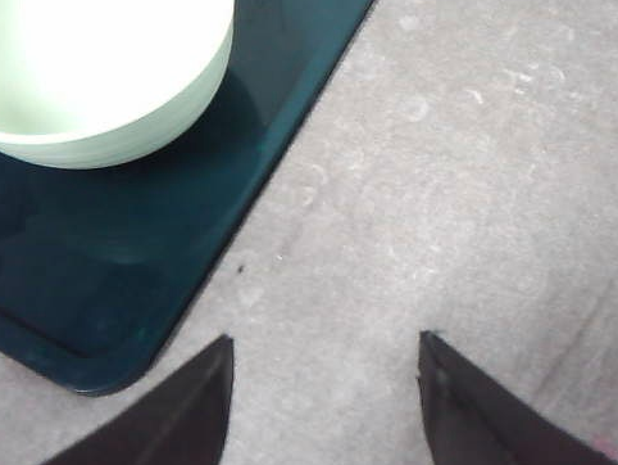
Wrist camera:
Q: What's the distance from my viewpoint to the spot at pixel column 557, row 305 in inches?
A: Looks like 9.5in.
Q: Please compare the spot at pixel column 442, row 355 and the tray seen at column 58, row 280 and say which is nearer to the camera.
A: The spot at pixel column 442, row 355, I think.
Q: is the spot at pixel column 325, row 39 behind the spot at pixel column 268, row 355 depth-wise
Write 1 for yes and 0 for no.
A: 1
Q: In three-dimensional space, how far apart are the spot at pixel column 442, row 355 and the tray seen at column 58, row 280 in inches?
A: About 7.6in apart.
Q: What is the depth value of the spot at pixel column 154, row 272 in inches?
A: 9.9in.
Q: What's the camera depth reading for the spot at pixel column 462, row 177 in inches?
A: The depth is 10.5in.
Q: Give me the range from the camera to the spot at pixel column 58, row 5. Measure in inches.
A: It's roughly 11.2in from the lens.
